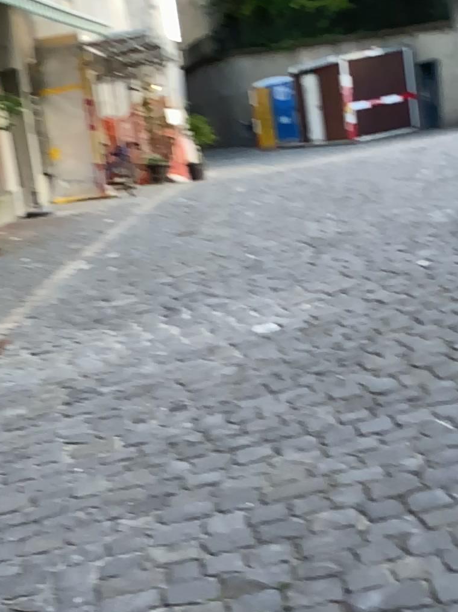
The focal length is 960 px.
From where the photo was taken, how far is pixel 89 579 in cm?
266

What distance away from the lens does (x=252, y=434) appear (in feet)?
11.4

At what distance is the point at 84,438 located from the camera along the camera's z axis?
12.5 ft

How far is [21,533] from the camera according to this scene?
304 centimetres

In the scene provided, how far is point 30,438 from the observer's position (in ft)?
12.9

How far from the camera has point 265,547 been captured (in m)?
2.64

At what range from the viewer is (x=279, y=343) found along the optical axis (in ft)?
15.0

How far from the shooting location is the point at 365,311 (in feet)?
15.8

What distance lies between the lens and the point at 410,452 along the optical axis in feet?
10.0
